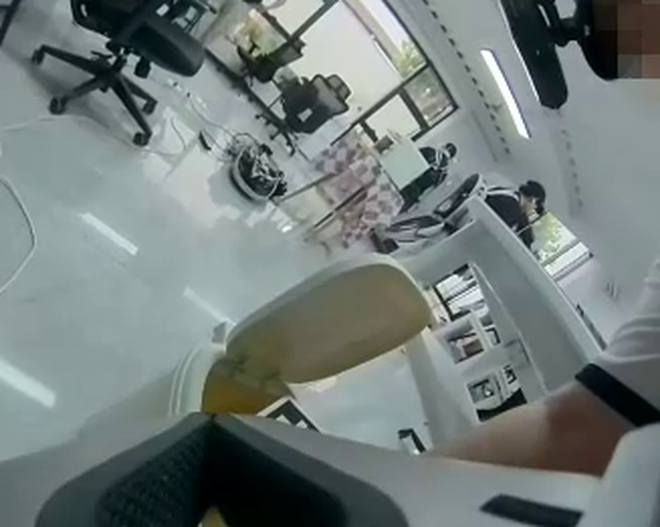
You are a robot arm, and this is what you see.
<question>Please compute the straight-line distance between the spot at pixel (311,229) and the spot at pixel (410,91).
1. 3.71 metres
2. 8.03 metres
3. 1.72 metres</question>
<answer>1</answer>
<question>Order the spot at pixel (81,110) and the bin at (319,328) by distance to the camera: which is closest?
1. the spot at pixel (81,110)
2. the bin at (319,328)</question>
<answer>2</answer>
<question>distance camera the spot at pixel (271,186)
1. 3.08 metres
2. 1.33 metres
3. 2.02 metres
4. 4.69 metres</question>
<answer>3</answer>
